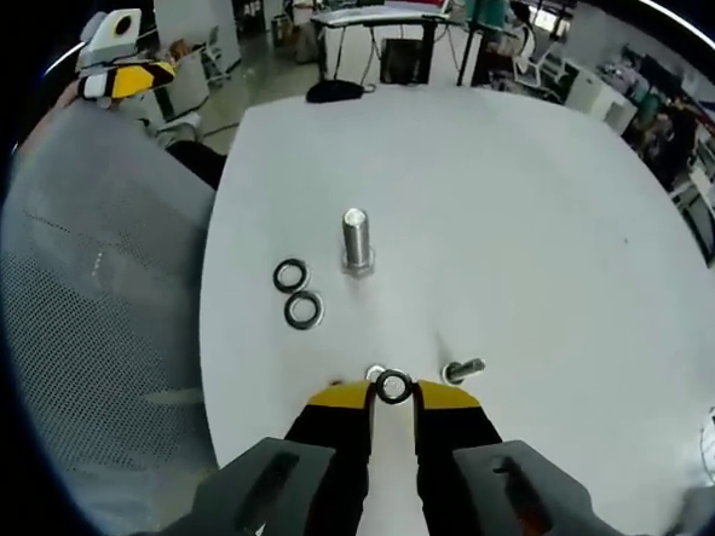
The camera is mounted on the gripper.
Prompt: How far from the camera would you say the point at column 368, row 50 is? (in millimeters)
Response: 1478mm.

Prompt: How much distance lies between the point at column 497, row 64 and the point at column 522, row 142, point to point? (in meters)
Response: 2.183m.

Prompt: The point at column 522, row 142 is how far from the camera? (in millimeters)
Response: 350mm.

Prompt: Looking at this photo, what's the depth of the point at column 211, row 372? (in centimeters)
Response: 19.4cm.

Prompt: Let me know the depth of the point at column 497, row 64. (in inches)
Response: 59.0in.

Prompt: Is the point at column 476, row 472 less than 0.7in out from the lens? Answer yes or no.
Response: No.

